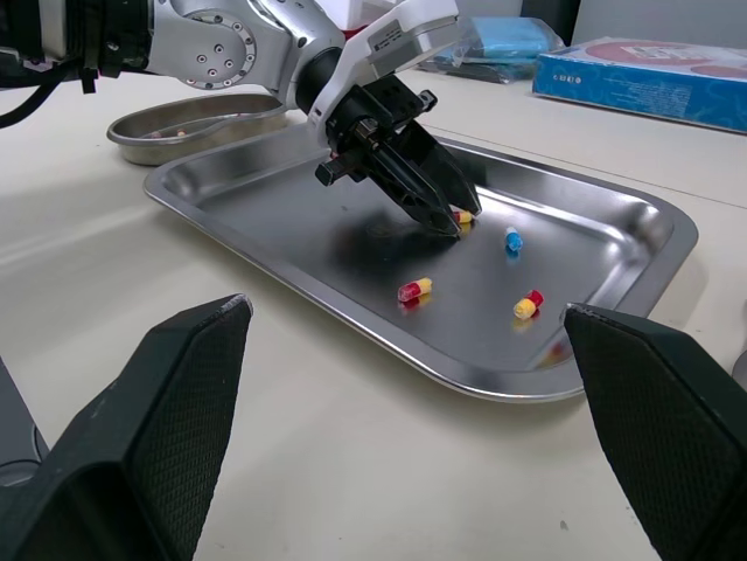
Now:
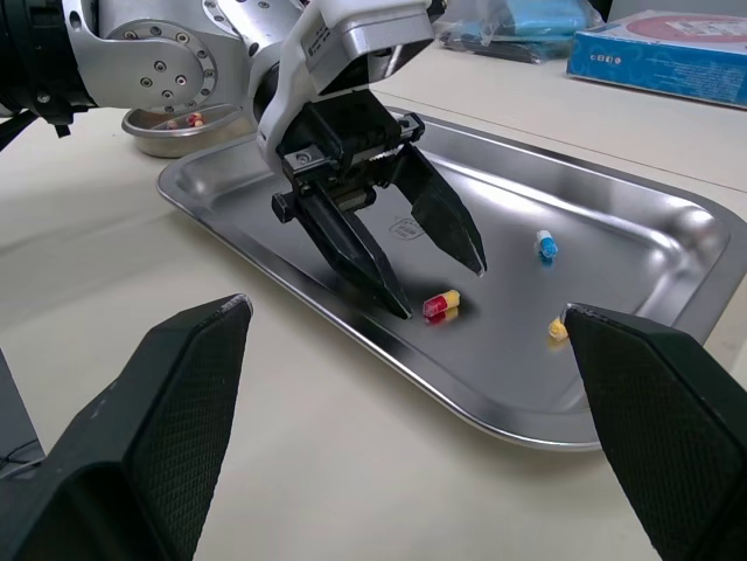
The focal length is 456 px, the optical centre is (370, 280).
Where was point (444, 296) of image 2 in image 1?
[417, 283]
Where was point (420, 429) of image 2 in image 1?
[398, 395]
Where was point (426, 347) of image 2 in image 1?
[403, 327]
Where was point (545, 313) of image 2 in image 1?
[511, 296]
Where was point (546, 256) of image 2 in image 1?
[512, 249]
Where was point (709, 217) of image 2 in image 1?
[656, 212]
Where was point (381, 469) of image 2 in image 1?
[362, 429]
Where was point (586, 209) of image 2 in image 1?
[550, 209]
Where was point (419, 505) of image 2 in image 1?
[397, 458]
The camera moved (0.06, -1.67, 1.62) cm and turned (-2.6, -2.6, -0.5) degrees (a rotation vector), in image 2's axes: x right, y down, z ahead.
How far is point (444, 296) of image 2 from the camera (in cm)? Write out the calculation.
Same point in image 1: (417, 283)
Lens distortion: small
Without the rotation = (417, 283) rotated by (2.6, 2.6, 0.5) degrees = (438, 263)
Shift in y = 263 - 296 = -33 px
Pixels from centre = 263 - 280 = -17 px
Depth = (focal length × move down - pixels from centre × move ahead) / shift = (456 × (-1.67) - (-17) × 1.62) / (-33) = (-761.52 - (-27.54)) / (-33) = -733.98 / (-33) = 22.2 cm
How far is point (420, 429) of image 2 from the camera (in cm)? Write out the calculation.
Same point in image 1: (398, 395)
Lens distortion: small
Without the rotation = (398, 395) rotated by (2.6, 2.6, 0.5) degrees = (418, 374)
Shift in y = 374 - 429 = -55 px
Pixels from centre = 374 - 280 = 94 px
Depth = (focal length × move down - pixels from centre × move ahead) / shift = (456 × (-1.67) - 94 × 1.62) / (-55) = (-761.52 - 152.28) / (-55) = -913.8 / (-55) = 16.6 cm
